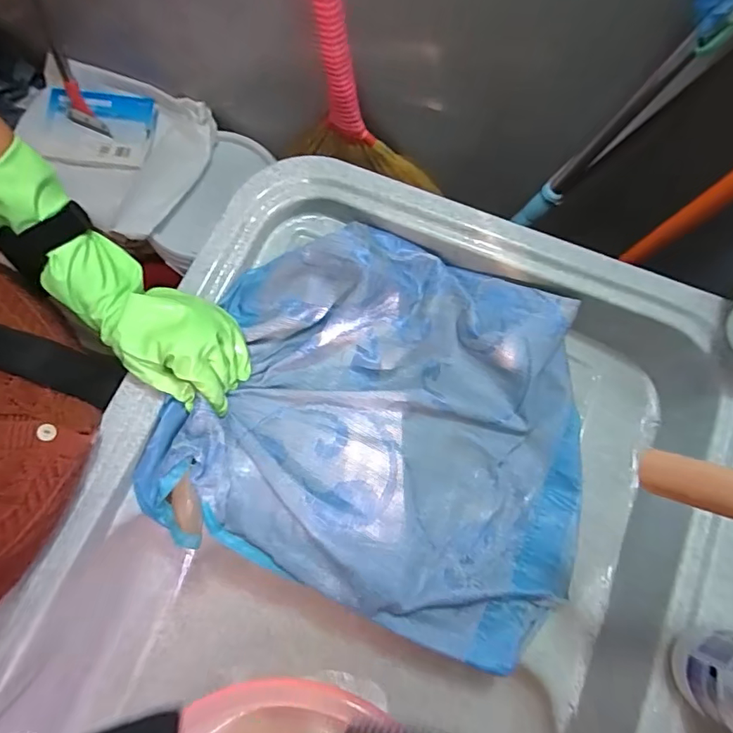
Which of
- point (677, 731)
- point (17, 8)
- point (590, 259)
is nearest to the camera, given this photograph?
point (677, 731)

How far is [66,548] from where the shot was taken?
1.307 ft

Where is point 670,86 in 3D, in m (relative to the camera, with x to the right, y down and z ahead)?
(0.296, -0.272, 0.464)

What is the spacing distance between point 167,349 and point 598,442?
1.425ft

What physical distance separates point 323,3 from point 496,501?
64.3 centimetres

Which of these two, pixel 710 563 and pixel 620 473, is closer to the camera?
pixel 710 563

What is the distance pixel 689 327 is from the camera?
17.04 inches

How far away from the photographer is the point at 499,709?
19.57 inches

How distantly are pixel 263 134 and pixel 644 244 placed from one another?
793mm

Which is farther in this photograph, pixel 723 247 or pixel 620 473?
pixel 723 247

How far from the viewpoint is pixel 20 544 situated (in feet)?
1.096

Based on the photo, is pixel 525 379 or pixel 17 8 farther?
pixel 17 8

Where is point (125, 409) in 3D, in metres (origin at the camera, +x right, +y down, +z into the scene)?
(-0.212, 0.038, 0.419)

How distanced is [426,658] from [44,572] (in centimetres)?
38.7

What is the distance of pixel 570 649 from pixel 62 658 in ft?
1.740

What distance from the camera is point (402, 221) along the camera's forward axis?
1.557 ft

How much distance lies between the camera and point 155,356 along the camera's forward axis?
0.387 metres

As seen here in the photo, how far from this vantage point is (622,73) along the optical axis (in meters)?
0.627

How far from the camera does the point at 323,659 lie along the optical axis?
547 mm

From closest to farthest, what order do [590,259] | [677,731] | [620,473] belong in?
[677,731] < [590,259] < [620,473]

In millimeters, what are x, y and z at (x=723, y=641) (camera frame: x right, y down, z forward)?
(242, 186, 323)

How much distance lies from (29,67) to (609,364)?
1364 millimetres

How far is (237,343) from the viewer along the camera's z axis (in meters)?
0.444
